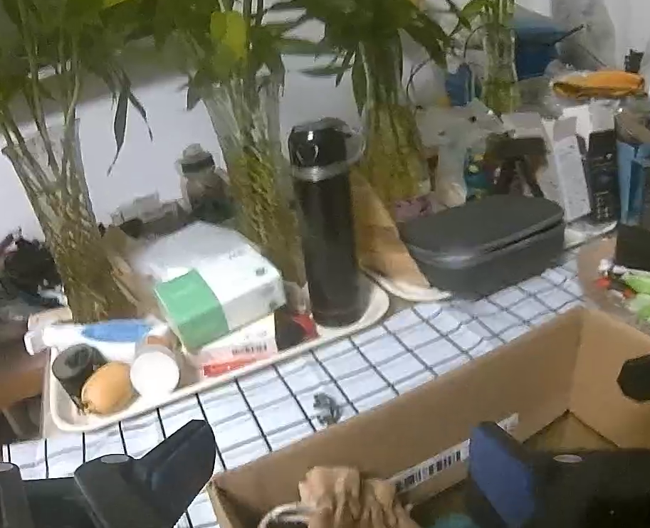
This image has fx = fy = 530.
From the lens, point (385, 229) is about 65.2 cm away.
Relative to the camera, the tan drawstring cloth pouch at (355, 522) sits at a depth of 23.2 cm.
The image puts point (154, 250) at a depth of 70.9 cm.
